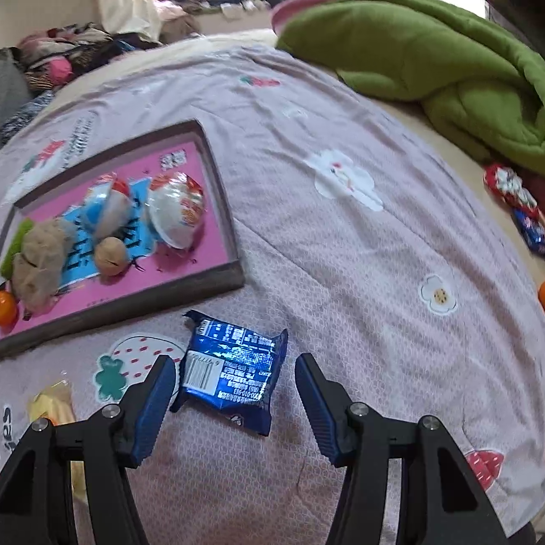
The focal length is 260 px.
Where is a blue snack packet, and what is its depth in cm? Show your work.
Pixel: (231, 366)
Edge pixels: (181, 363), (275, 382)
Size in pixels = √((275 - 181)² + (382 - 363)²) = 96 px
Actual size ≈ 5.5 cm
Depth = focal length · actual size / size in pixels = 260 · 5.5 / 96 = 14.9 cm
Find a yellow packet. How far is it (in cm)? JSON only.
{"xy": [51, 403], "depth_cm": 13.9}
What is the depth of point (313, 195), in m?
0.220
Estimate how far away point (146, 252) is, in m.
0.216
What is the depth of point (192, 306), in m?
0.188
